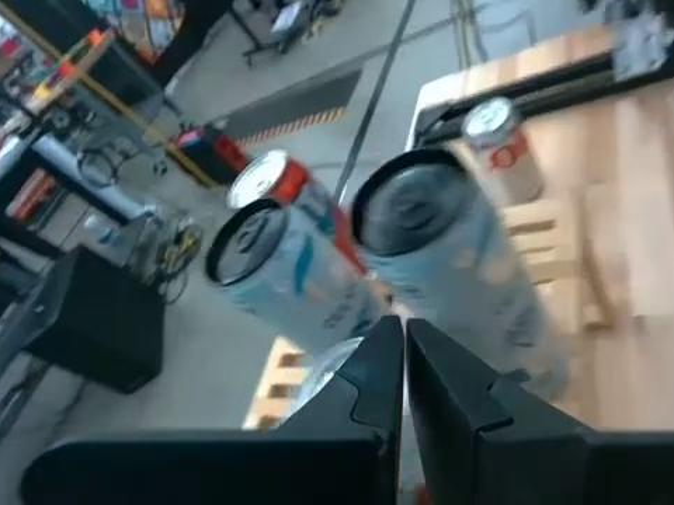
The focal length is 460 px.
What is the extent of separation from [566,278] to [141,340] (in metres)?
2.356

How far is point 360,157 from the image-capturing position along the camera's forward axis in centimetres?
241.8

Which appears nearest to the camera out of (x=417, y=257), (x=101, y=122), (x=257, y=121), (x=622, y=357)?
(x=417, y=257)

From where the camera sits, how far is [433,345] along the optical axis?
8.6cm

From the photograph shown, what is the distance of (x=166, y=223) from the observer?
3.353m

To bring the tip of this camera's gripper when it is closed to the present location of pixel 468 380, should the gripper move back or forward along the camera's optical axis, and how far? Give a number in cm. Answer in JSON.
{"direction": "back", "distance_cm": 3.8}

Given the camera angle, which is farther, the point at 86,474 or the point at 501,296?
the point at 501,296

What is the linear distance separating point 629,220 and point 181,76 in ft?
18.567

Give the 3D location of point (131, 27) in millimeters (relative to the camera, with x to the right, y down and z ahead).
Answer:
(-1964, -2158, 4454)

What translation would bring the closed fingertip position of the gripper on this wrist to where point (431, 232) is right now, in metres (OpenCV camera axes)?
(0.017, -0.027, 0.051)

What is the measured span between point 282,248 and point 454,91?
66.2 centimetres

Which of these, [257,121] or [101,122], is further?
[101,122]

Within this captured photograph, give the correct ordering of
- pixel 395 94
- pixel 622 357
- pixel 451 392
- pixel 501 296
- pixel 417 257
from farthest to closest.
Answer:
pixel 395 94 → pixel 622 357 → pixel 501 296 → pixel 417 257 → pixel 451 392

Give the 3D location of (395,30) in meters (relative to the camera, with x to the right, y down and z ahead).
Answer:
(0.399, -1.512, 3.076)

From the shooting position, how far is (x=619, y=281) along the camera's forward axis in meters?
0.430

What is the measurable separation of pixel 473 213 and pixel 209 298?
94.89 inches

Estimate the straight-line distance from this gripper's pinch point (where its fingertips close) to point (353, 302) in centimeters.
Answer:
13.7

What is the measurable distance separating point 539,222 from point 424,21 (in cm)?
299.6

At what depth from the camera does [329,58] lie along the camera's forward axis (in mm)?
3430

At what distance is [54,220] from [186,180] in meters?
1.569

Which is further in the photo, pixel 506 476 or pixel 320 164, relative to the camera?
pixel 320 164

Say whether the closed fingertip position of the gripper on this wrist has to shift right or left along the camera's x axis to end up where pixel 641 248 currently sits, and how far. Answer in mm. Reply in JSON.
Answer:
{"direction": "right", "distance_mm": 287}

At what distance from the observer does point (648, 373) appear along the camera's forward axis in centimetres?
37.0

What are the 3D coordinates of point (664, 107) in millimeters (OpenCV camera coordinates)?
(388, -172, 513)

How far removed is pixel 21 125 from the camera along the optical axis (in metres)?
2.872

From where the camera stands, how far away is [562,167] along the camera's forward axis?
1.805 ft

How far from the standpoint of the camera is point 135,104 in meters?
4.100
